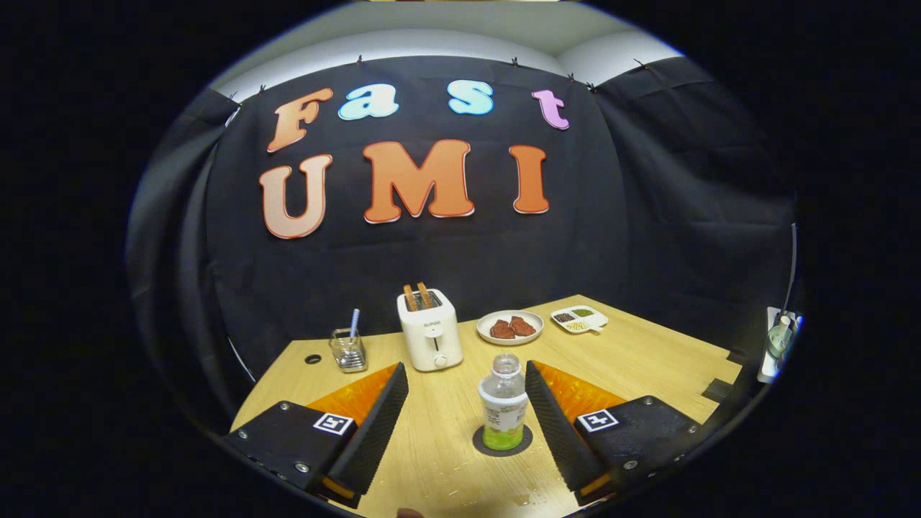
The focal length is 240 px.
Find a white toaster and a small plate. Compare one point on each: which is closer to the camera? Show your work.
White toaster: pixel (429, 324), depth ≈ 46.1 cm
Small plate: pixel (491, 319), depth ≈ 72.6 cm
Comparison: 46.1 < 72.6
Closer to the camera: white toaster
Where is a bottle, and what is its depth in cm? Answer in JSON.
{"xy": [504, 396], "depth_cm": 20.1}
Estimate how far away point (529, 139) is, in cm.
80.1
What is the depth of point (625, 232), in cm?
104.8
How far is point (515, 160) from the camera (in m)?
0.790
